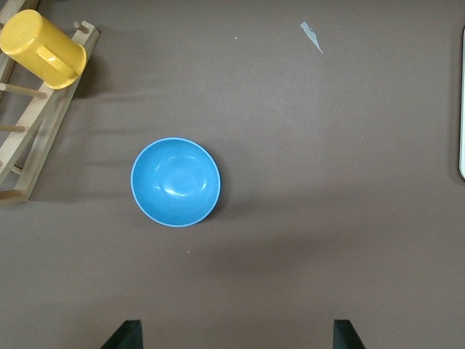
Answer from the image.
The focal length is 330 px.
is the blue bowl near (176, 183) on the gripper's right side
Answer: no
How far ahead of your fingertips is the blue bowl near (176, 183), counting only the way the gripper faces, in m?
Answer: 0.364 m
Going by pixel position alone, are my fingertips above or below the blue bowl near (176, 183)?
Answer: below
